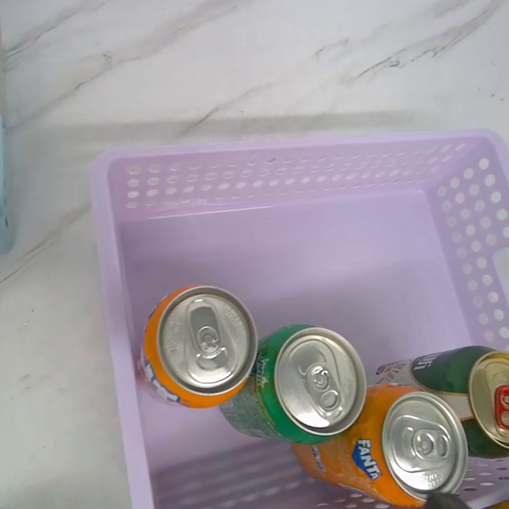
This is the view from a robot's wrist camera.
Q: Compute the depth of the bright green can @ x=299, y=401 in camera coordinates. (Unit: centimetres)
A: about 21.4 cm
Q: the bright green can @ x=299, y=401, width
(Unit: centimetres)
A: about 5.9 cm
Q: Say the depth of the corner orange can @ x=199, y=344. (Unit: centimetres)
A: about 20.9 cm
